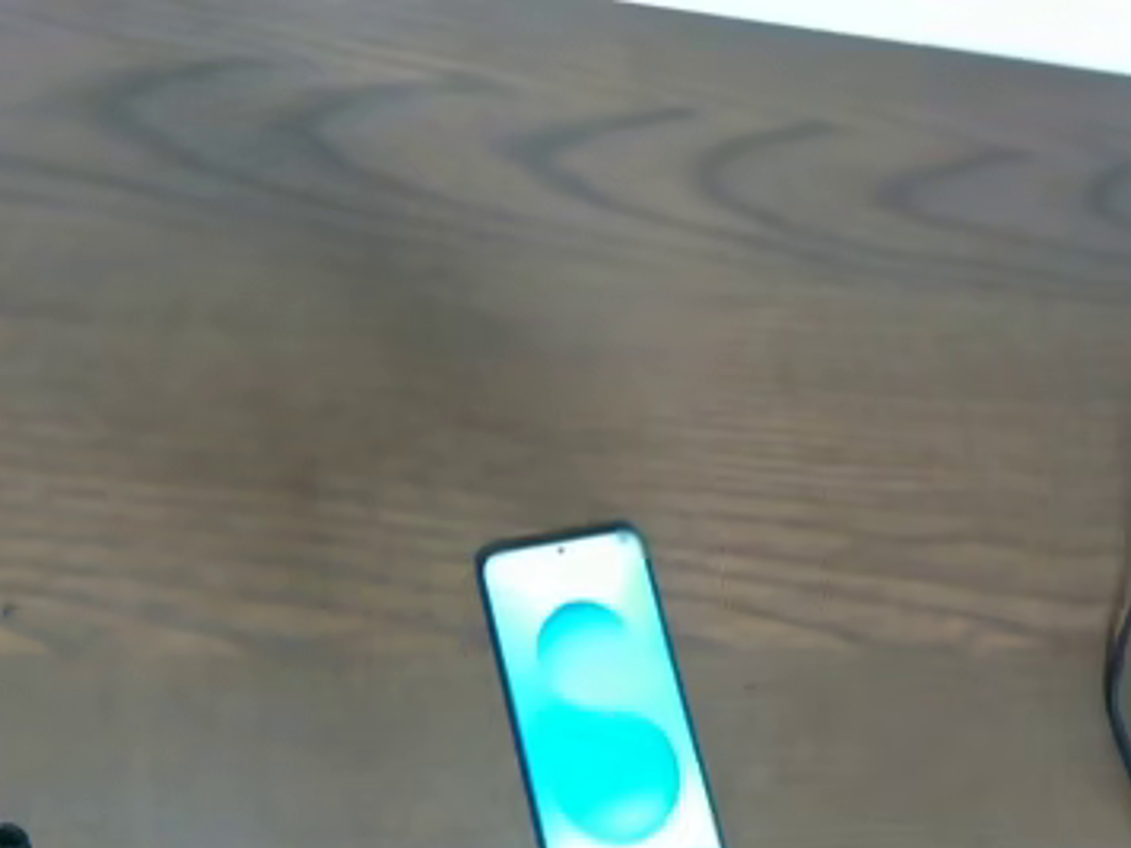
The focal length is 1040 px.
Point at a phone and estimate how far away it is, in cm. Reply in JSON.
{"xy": [624, 814], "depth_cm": 41.8}
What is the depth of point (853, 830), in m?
0.449
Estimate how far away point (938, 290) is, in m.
0.540
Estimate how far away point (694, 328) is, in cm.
50.0
